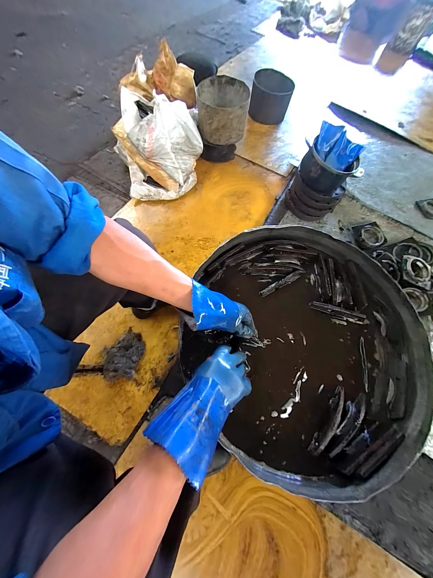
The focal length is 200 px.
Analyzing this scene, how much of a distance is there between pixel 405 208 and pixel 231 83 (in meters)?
1.221

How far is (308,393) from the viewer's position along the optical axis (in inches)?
18.03

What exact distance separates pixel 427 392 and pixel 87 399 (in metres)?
0.974

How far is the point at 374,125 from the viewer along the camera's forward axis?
1.446 meters

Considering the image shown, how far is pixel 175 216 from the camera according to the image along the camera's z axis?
1.072m

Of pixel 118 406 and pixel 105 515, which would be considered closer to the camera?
pixel 105 515

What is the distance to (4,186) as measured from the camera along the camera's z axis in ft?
0.665

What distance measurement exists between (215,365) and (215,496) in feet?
2.089

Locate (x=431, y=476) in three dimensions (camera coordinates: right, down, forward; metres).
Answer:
(0.736, 0.640, 0.680)

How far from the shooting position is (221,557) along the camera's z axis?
616mm

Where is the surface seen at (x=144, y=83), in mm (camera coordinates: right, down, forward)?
(-356, -1020, 987)

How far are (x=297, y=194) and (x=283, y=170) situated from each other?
0.325 metres

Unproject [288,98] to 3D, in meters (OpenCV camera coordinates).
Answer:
(0.454, -1.197, 1.252)

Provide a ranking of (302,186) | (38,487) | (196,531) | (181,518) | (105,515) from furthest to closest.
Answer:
(302,186) → (196,531) → (181,518) → (38,487) → (105,515)

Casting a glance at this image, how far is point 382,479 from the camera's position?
14.18 inches

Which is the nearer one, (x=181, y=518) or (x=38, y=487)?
(x=38, y=487)

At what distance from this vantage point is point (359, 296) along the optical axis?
0.549 metres

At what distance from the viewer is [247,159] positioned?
1268 millimetres

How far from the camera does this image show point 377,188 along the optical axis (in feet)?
3.979

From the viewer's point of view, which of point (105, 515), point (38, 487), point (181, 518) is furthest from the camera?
point (181, 518)

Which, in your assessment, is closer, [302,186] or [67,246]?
[67,246]

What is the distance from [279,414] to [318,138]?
1.063 metres

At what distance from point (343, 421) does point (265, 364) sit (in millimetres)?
193
